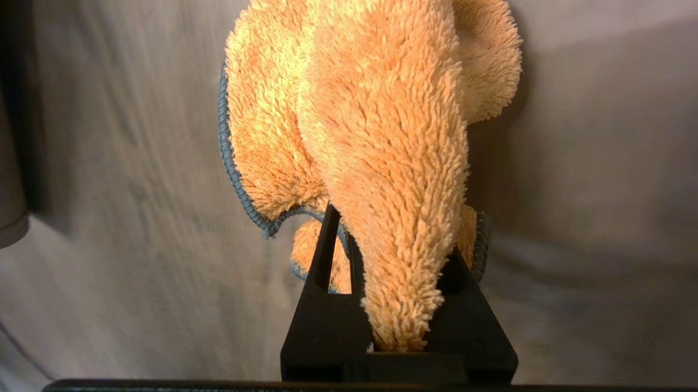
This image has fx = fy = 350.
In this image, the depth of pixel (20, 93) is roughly 30 cm.
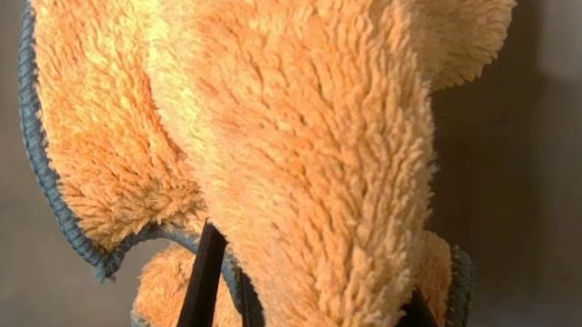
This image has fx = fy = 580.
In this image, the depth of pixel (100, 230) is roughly 11 cm.
